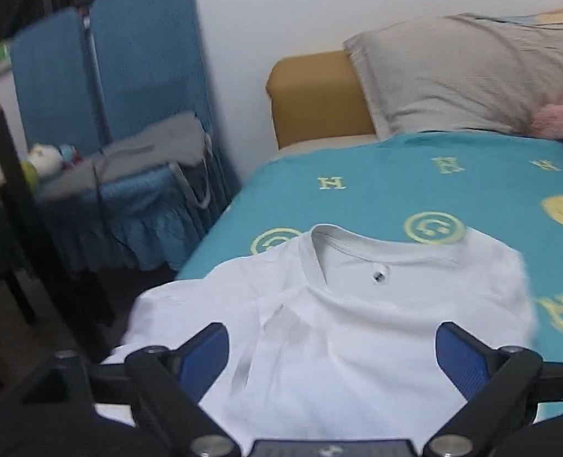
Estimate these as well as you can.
Estimate depth: the spot at (553, 254). (in m)
Answer:
0.392 meters
Any T-shirt in view? True or false?
Answer:
true
how far away is the grey pillow at (491, 73) from the camera in this shot
(in m)
Answer:
0.706 meters
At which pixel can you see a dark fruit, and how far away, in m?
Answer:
I don't see a dark fruit.
What depth would a depth sensor at the camera report for the spot at (402, 423)? (in m)
Answer:
0.248 meters
